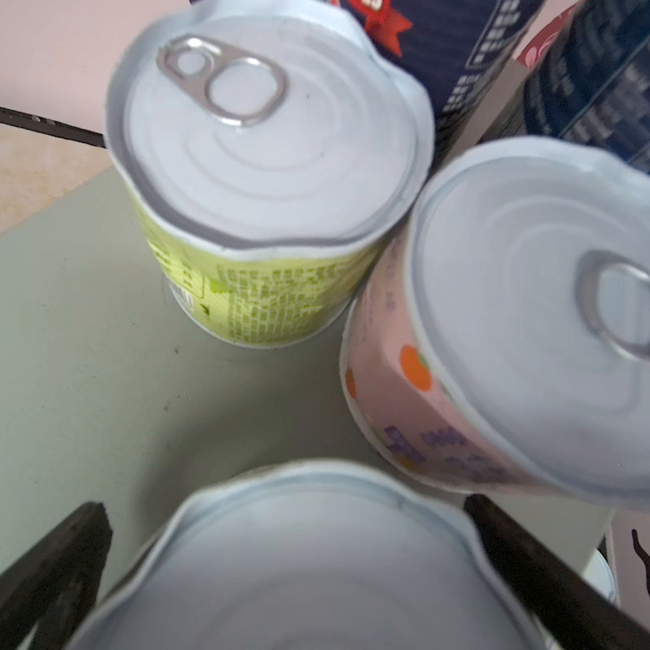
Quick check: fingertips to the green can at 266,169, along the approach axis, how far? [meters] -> Approximately 0.023 meters
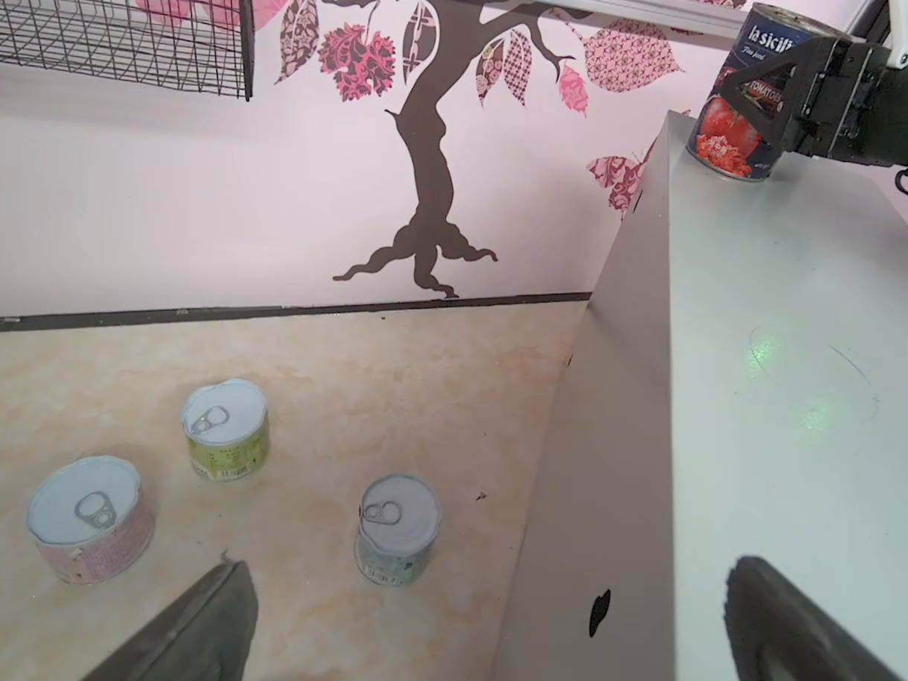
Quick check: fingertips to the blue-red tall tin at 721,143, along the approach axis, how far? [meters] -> Approximately 0.354 meters
